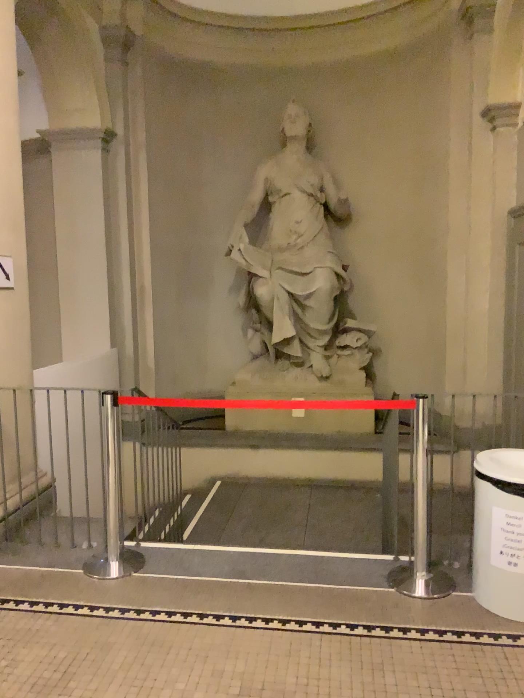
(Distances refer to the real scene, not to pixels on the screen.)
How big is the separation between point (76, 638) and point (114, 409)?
1.19 m

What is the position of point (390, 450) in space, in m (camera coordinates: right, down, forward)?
(0.76, 0.64, 3.40)

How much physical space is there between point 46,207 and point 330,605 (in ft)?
11.3

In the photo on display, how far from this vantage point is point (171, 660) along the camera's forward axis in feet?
8.16

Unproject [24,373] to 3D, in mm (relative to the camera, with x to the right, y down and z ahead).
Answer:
(-1655, 226, 4055)

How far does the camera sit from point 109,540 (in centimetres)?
338

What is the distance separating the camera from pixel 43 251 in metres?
4.37

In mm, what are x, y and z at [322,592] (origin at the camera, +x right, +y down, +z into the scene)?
(318, 1303, 3010)

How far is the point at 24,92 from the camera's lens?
4156 millimetres

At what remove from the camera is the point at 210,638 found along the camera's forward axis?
261cm

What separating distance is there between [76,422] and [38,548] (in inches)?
30.6

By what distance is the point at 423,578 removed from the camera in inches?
120

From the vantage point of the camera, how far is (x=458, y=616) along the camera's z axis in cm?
275

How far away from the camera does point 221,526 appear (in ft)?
16.1

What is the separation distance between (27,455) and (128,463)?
0.82 metres

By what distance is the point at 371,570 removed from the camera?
319 cm

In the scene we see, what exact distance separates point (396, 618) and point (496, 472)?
0.84 metres
